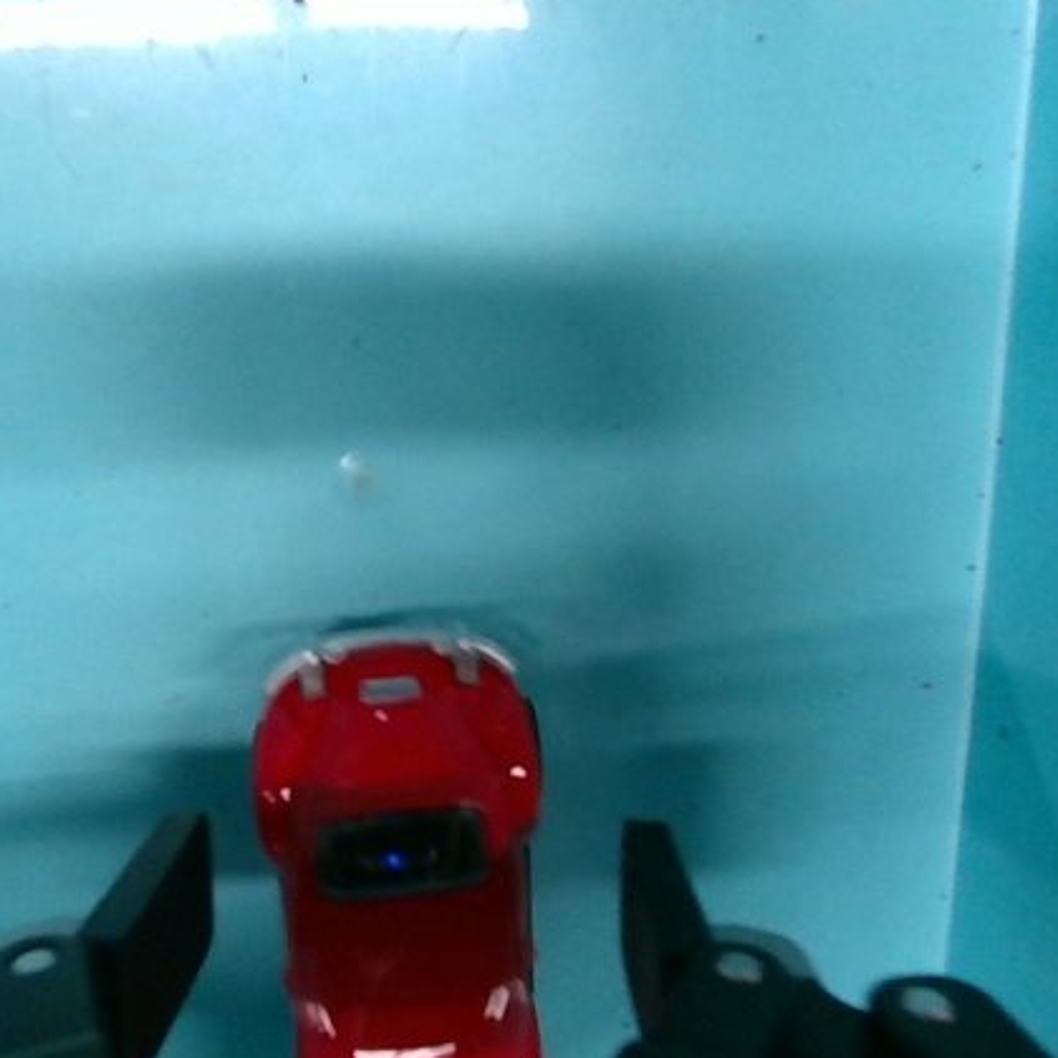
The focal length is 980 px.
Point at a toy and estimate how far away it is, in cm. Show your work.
Position in the image: (397, 748)
Opposite edges: (281, 874), (529, 874)
Apparent span = 529 − 281 = 248 px
Actual span ≈ 3.6 cm
Distance = focal length × actual span / apparent span = 980 × 3.6 / 248 = 14.2 cm
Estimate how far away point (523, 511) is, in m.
0.166
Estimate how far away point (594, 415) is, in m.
0.162
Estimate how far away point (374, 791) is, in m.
0.133
